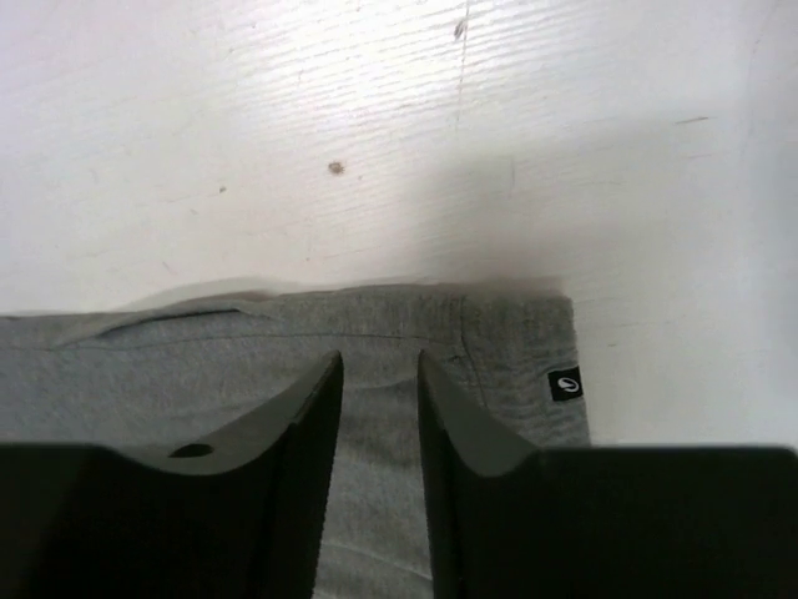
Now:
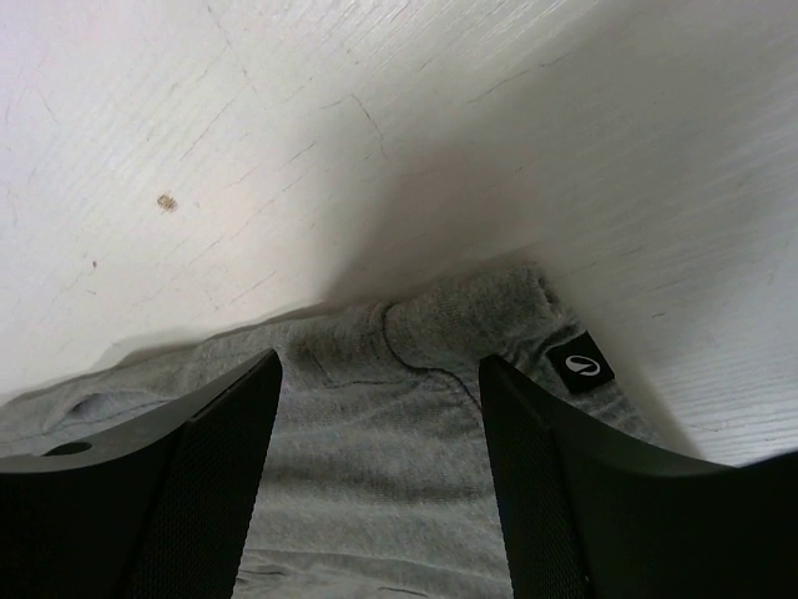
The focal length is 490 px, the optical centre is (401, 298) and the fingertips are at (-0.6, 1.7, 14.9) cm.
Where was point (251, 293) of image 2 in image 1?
[348, 256]
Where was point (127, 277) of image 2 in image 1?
[245, 210]
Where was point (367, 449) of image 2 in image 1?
[372, 418]
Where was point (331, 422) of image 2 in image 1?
[371, 379]
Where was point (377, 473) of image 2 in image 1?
[376, 440]
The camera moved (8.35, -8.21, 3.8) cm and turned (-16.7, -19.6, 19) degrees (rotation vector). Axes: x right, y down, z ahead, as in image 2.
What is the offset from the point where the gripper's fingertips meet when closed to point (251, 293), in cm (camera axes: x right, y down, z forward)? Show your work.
In image 1: (348, 256)
Lens distortion: small
With the camera's turn undone = (348, 256) rotated by (16.7, 19.6, -19) degrees = (481, 96)
Disparity in x = 481 - 251 = 230 px
Pixels from centre = 481 - 401 = 80 px
Depth = (focal length * move right - pixels from centre * move ahead) / disparity = (490 * 8.35 - 80 * 3.8) / 230 = (4091.5 - 304) / 230 = 3787.5 / 230 = 16.5 cm
Right of the camera = (x - centre x) * depth / focal length = (251 - 401) * 16.5 / 490 = -5.1 cm
Down from the camera = (y - centre y) * depth / focal length = (293 - 298) * 16.5 / 490 = -0.2 cm
From the fingertips = (right, down, depth) - fingertips = (-5.1, -0.2, 16.5) - (-0.6, 1.7, 14.9) = (-4.5, -1.9, 1.6) cm
If I closed now, would that point be between the fingertips? no
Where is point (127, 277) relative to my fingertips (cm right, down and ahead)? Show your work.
In image 1: (245, 210)
Lens distortion: small
With the camera's turn undone = (245, 210) rotated by (16.7, 19.6, -19) degrees = (366, 93)
Disparity in x = 366 - 127 = 239 px
Pixels from centre = 366 - 401 = -35 px
Depth = (focal length * move right - pixels from centre * move ahead) / disparity = (490 * 8.35 - (-35) * 3.8) / 239 = (4091.5 - (-133)) / 239 = 4224.5 / 239 = 17.7 cm
Right of the camera = (x - centre x) * depth / focal length = (127 - 401) * 17.7 / 490 = -9.9 cm
Down from the camera = (y - centre y) * depth / focal length = (277 - 298) * 17.7 / 490 = -0.8 cm
From the fingertips = (right, down, depth) - fingertips = (-9.9, -0.8, 17.7) - (-0.6, 1.7, 14.9) = (-9.3, -2.5, 2.8) cm
If I closed now, would that point be between the fingertips? no
